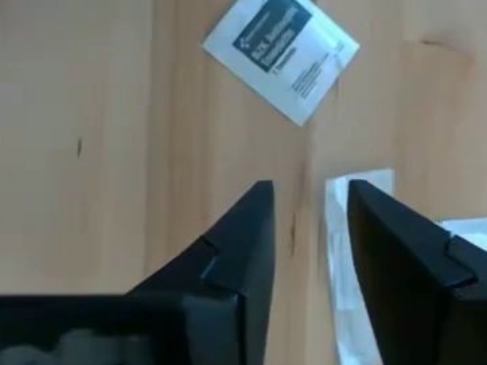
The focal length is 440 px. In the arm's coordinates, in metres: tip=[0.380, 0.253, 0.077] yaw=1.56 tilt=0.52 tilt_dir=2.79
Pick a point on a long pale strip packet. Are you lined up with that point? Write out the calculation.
Long pale strip packet: pixel (345, 274)
Going straight down, the gripper lands at: (267, 195)
Offset right in the image ~ 0.035 m
Offset up in the image ~ -0.035 m
Image right, in the arm's axes = (cos(yaw), sin(yaw)) = (cos(1.56), sin(1.56)) = (0.011, 1.000)
Image up, in the arm's axes = (-sin(yaw), cos(yaw)) = (-1.000, 0.011)
Move = offset right * image right + offset up * image up = 0.035 * (0.011, 1.000) + (-0.035) * (-1.000, 0.011) = (0.035, 0.035) m
Goal = tip + move = (0.380, 0.253) + (0.035, 0.035) = (0.415, 0.288) m
Length of the move = sqrt(0.035**2 + 0.035**2) = 0.049 m
Lined up (within 0.02 m)? 0.049 >= 0.02, so no
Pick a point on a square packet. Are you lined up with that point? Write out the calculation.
Square packet: pixel (281, 43)
Going straight down, the gripper lands at: (267, 195)
Offset right in the image ~ 0.005 m
Offset up in the image ~ 0.068 m
Image right, in the arm's axes = (cos(yaw), sin(yaw)) = (cos(1.56), sin(1.56)) = (0.011, 1.000)
Image up, in the arm's axes = (-sin(yaw), cos(yaw)) = (-1.000, 0.011)
Move = offset right * image right + offset up * image up = 0.005 * (0.011, 1.000) + 0.068 * (-1.000, 0.011) = (-0.068, 0.006) m
Goal = tip + move = (0.380, 0.253) + (-0.068, 0.006) = (0.312, 0.259) m
Length of the move = sqrt((-0.068)**2 + 0.006**2) = 0.068 m
Lined up (within 0.02 m)? 0.068 >= 0.02, so no
